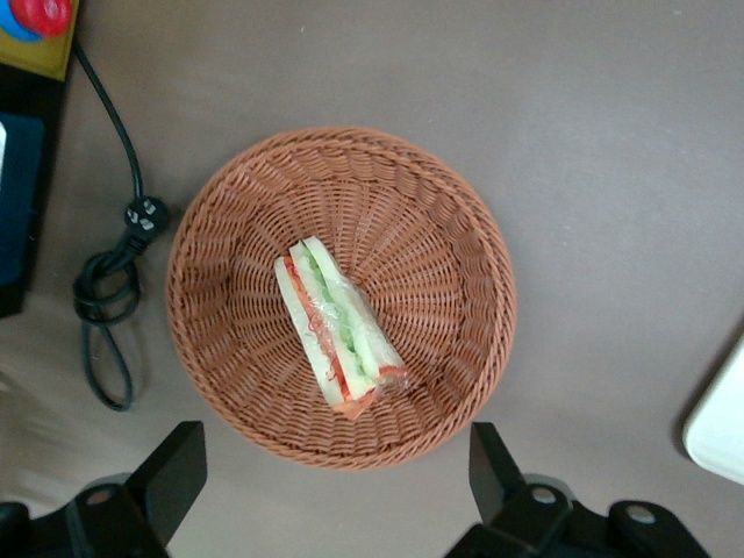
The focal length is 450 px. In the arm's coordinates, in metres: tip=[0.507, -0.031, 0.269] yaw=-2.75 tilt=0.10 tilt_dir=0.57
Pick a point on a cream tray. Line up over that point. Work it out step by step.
Cream tray: pixel (721, 419)
Going straight down, the gripper lands at: (386, 293)
Gap right in the image ≈ 0.308 m
Gap up in the image ≈ -0.119 m
Image right, in the arm's axes = (cos(yaw), sin(yaw)) = (cos(-2.75), sin(-2.75)) = (-0.924, -0.382)
Image up, in the arm's axes = (-sin(yaw), cos(yaw)) = (0.382, -0.924)
Move = gap right × image right + gap up × image up = 0.308 × (-0.924, -0.382) + (-0.119) × (0.382, -0.924) = (-0.330, -0.008) m
New position = tip + move = (0.507, -0.031) + (-0.330, -0.008) = (0.177, -0.039) m
Length of the move = √((-0.330)² + (-0.008)²) = 0.330 m
Lined up before moving (within 0.02 m)? 0.330 ≥ 0.02, so no
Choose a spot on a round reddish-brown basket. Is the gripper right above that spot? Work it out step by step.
Round reddish-brown basket: pixel (446, 227)
Going straight down, the gripper lands at: (386, 293)
Gap right in the image ≈ 0.051 m
Gap up in the image ≈ 0.059 m
Image right, in the arm's axes = (cos(yaw), sin(yaw)) = (cos(-2.75), sin(-2.75)) = (-0.924, -0.382)
Image up, in the arm's axes = (-sin(yaw), cos(yaw)) = (0.382, -0.924)
Move = gap right × image right + gap up × image up = 0.051 × (-0.924, -0.382) + 0.059 × (0.382, -0.924) = (-0.025, -0.074) m
New position = tip + move = (0.507, -0.031) + (-0.025, -0.074) = (0.482, -0.105) m
Length of the move = √((-0.025)² + (-0.074)²) = 0.078 m
Lined up (within 0.02 m)? 0.078 ≥ 0.02, so no
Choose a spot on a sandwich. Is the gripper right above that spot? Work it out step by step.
Sandwich: pixel (337, 324)
Going straight down, the gripper lands at: (386, 293)
Gap right in the image ≈ -0.032 m
Gap up in the image ≈ -0.009 m
Image right, in the arm's axes = (cos(yaw), sin(yaw)) = (cos(-2.75), sin(-2.75)) = (-0.924, -0.382)
Image up, in the arm's axes = (-sin(yaw), cos(yaw)) = (0.382, -0.924)
Move = gap right × image right + gap up × image up = -0.032 × (-0.924, -0.382) + (-0.009) × (0.382, -0.924) = (0.026, 0.021) m
New position = tip + move = (0.507, -0.031) + (0.026, 0.021) = (0.533, -0.010) m
Length of the move = √(0.026² + 0.021²) = 0.033 m
Lined up (within 0.02 m)? 0.033 ≥ 0.02, so no
